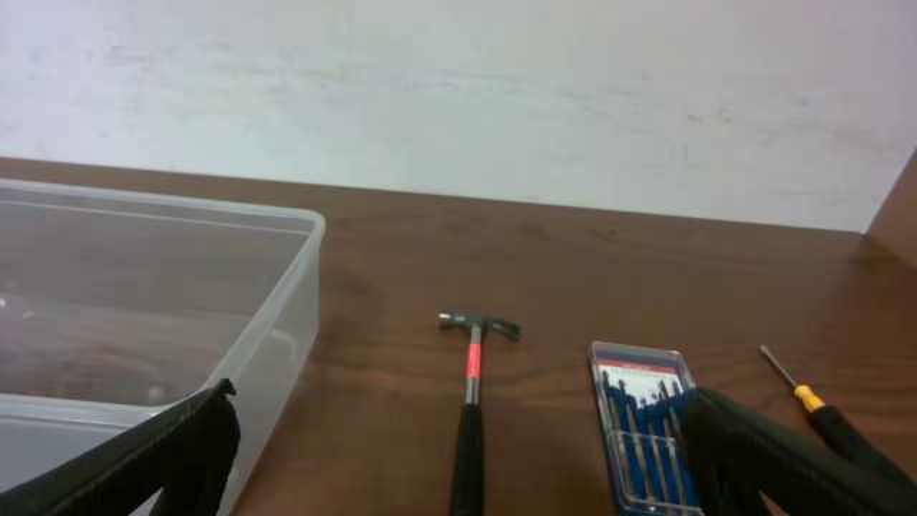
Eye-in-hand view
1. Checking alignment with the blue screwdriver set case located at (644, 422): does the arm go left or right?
right
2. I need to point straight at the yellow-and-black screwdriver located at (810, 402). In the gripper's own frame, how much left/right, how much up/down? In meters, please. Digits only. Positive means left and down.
[-0.255, 0.162]
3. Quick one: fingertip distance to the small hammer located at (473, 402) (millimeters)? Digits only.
235
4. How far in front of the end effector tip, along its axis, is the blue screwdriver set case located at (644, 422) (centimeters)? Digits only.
16.7
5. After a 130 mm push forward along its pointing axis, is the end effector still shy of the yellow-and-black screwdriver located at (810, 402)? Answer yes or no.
Yes
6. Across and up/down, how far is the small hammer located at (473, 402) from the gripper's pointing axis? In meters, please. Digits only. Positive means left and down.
[-0.012, 0.153]
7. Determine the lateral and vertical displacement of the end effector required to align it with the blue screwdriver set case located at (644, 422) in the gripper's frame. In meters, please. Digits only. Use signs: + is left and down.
[-0.127, 0.161]
